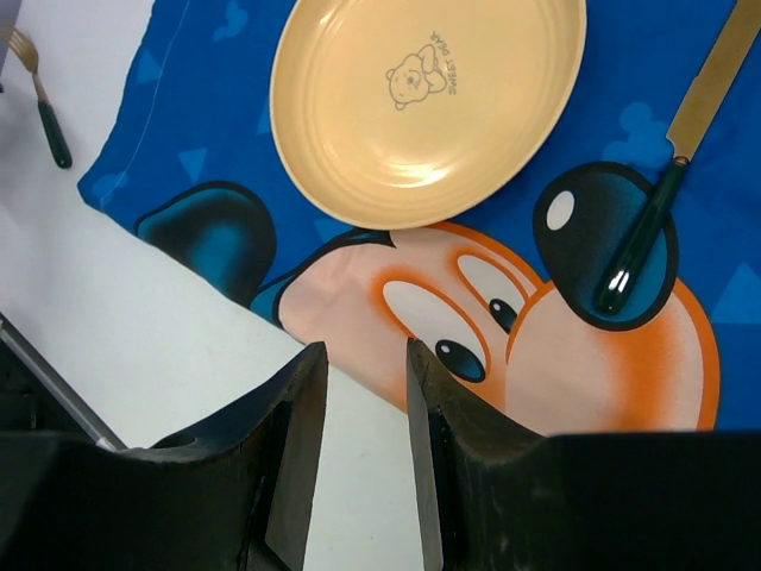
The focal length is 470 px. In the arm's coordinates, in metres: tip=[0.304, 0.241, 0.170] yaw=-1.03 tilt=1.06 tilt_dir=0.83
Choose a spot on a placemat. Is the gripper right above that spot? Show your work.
Placemat: at (490, 284)
Where the gripper would land: (483, 344)
Error right in the image ≈ 0.005 m
Error up in the image ≈ 0.034 m
Image right, in the arm's axes = (cos(yaw), sin(yaw)) = (cos(-1.03), sin(-1.03)) = (0.515, -0.857)
Image up, in the arm's axes = (-sin(yaw), cos(yaw)) = (0.857, 0.515)
Move = error right × image right + error up × image up = 0.005 × (0.515, -0.857) + 0.034 × (0.857, 0.515) = (0.032, 0.013) m
New position = tip + move = (0.304, 0.241) + (0.032, 0.013) = (0.336, 0.254) m
Length of the move = √(0.032² + 0.013²) = 0.035 m
Lined up (within 0.02 m)? 0.035 ≥ 0.02, so no
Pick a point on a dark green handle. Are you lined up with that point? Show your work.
Dark green handle: at (620, 278)
Where the gripper would land: (483, 344)
Error right in the image ≈ 0.073 m
Error up in the image ≈ 0.032 m
Image right, in the arm's axes = (cos(yaw), sin(yaw)) = (cos(-1.03), sin(-1.03)) = (0.515, -0.857)
Image up, in the arm's axes = (-sin(yaw), cos(yaw)) = (0.857, 0.515)
Move = error right × image right + error up × image up = 0.073 × (0.515, -0.857) + 0.032 × (0.857, 0.515) = (0.065, -0.046) m
New position = tip + move = (0.304, 0.241) + (0.065, -0.046) = (0.369, 0.195) m
Length of the move = √(0.065² + (-0.046)²) = 0.080 m
Lined up (within 0.02 m)? 0.080 ≥ 0.02, so no
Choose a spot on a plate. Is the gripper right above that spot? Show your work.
Plate: at (410, 107)
Where the gripper would land: (483, 344)
Error right in the image ≈ -0.037 m
Error up in the image ≈ 0.147 m
Image right, in the arm's axes = (cos(yaw), sin(yaw)) = (cos(-1.03), sin(-1.03)) = (0.515, -0.857)
Image up, in the arm's axes = (-sin(yaw), cos(yaw)) = (0.857, 0.515)
Move = error right × image right + error up × image up = -0.037 × (0.515, -0.857) + 0.147 × (0.857, 0.515) = (0.107, 0.107) m
New position = tip + move = (0.304, 0.241) + (0.107, 0.107) = (0.411, 0.348) m
Length of the move = √(0.107² + 0.107²) = 0.151 m
Lined up (within 0.02 m)? 0.151 ≥ 0.02, so no
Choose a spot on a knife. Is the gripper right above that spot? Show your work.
Knife: at (702, 104)
Where the gripper would land: (483, 344)
Error right in the image ≈ 0.115 m
Error up in the image ≈ 0.114 m
Image right, in the arm's axes = (cos(yaw), sin(yaw)) = (cos(-1.03), sin(-1.03)) = (0.515, -0.857)
Image up, in the arm's axes = (-sin(yaw), cos(yaw)) = (0.857, 0.515)
Move = error right × image right + error up × image up = 0.115 × (0.515, -0.857) + 0.114 × (0.857, 0.515) = (0.157, -0.040) m
New position = tip + move = (0.304, 0.241) + (0.157, -0.040) = (0.461, 0.201) m
Length of the move = √(0.157² + (-0.040)²) = 0.162 m
Lined up (within 0.02 m)? 0.162 ≥ 0.02, so no
